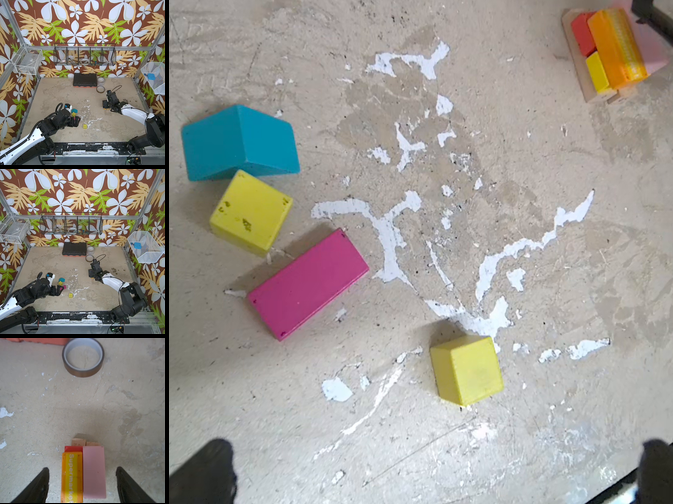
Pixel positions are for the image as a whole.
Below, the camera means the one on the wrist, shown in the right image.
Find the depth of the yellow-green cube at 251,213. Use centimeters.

about 20.4 cm

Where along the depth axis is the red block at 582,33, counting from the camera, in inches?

about 13.5 in

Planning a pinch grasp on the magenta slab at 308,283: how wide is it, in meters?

about 0.028 m

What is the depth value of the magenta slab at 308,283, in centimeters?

about 22.3 cm

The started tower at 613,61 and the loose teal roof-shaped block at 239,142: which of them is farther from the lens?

the started tower

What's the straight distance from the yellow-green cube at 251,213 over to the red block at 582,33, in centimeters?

about 29.3 cm

